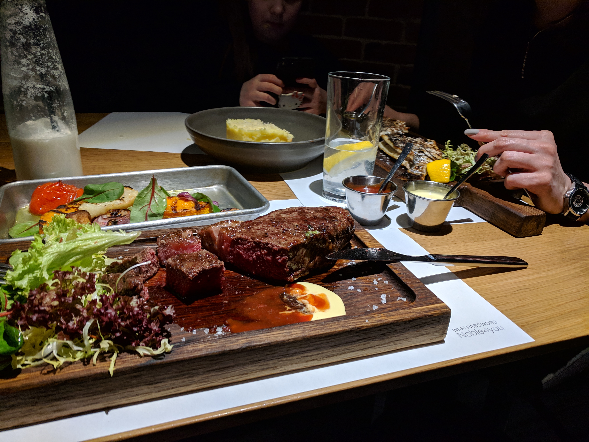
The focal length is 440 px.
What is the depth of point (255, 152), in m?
0.656
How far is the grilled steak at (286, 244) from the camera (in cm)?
39.0
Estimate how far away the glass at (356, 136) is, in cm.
55.5
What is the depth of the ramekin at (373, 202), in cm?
50.7
